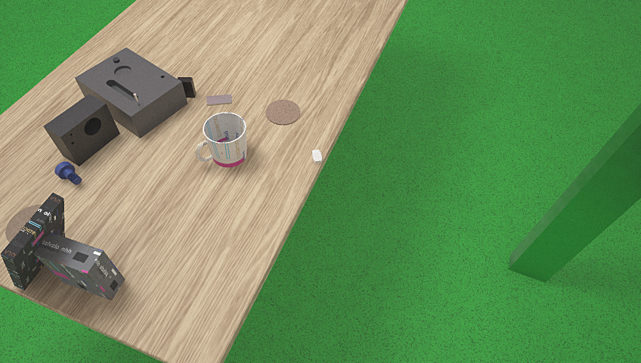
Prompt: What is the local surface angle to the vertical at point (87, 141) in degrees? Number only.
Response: 0

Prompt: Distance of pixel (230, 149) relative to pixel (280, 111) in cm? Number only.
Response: 22.6

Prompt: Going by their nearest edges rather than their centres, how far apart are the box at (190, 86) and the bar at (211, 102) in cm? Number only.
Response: 3.0

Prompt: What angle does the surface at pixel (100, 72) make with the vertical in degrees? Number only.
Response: 90

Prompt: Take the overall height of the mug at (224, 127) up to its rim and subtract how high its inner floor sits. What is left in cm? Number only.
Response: 8.8

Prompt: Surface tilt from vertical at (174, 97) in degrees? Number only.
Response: 0

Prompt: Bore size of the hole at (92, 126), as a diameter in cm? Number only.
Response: 4.5

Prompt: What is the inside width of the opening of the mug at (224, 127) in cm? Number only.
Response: 9.1

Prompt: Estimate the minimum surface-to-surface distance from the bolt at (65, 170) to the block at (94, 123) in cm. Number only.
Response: 1.1

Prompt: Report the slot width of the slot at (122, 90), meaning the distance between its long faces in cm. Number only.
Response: 2.1

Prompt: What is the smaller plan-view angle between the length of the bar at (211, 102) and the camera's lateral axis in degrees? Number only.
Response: 11

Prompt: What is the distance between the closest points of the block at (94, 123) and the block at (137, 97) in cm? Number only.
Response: 2.0

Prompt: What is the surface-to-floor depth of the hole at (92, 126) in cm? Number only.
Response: 3.5

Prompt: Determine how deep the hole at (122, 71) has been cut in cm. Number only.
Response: 0.8

